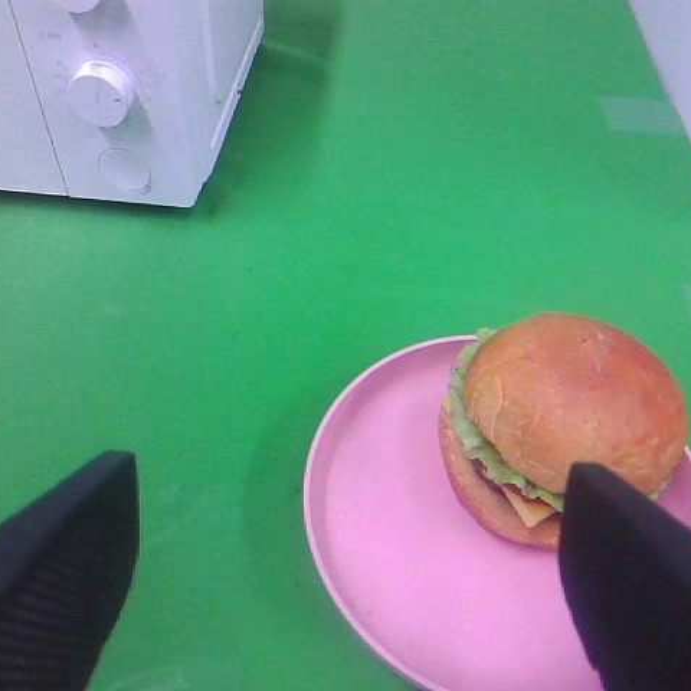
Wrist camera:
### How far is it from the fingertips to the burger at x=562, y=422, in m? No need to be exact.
Something like 0.21 m.

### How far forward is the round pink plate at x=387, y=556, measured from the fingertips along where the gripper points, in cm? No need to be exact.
Estimated 20 cm.

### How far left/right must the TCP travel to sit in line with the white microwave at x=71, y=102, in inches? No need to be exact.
It's 7 in to the left.

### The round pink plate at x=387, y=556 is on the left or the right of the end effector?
The round pink plate at x=387, y=556? right.

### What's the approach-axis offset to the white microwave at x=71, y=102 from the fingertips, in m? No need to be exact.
The white microwave at x=71, y=102: 0.36 m.

